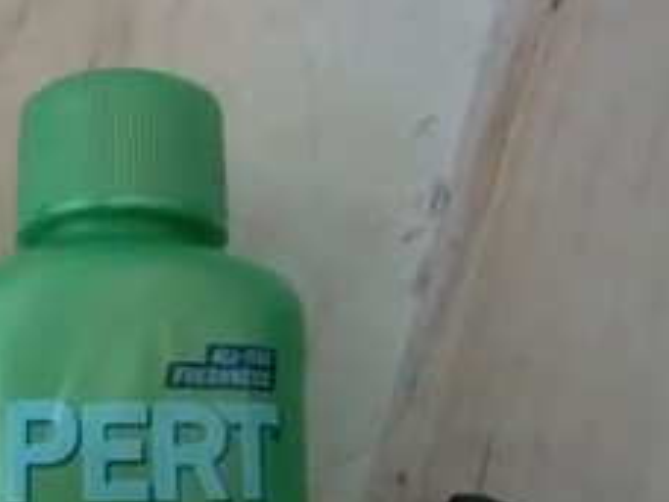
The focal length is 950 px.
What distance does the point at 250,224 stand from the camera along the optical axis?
0.380ft

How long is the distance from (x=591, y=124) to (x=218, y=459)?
0.236 ft

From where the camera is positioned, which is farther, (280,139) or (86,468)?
(280,139)

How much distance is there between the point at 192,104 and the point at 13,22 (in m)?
0.034

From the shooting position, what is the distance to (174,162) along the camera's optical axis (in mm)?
93

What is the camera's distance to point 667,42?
0.134 metres

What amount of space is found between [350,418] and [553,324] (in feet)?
0.090

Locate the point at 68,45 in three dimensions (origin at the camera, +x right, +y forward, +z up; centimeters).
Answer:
(-3.3, 11.6, 2.5)

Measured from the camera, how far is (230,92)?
0.120m

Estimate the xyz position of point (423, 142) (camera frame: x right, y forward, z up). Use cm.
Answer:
(1.0, 12.4, 1.3)

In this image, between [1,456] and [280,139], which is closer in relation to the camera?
[1,456]

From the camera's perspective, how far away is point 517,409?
118 millimetres

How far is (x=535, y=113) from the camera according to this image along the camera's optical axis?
128 millimetres

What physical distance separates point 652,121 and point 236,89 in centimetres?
5.2

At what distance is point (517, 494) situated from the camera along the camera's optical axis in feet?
0.379

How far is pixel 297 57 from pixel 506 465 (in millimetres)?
55

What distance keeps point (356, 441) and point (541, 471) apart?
0.022 meters

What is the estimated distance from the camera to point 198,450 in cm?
7.9

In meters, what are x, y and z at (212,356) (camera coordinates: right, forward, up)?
(-0.011, 0.083, -0.009)

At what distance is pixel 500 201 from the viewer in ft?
0.408
